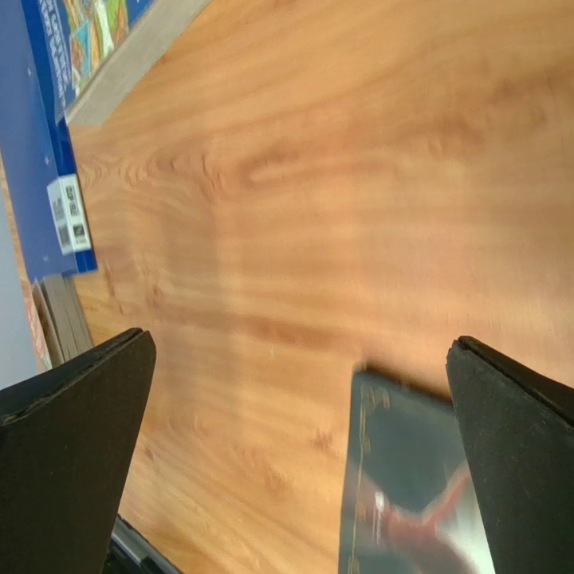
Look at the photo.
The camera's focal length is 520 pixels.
Question: Which side would I find the book @ (414, 532) on relative to my fingers, left or right? Answer in JSON.
Answer: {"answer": "right"}

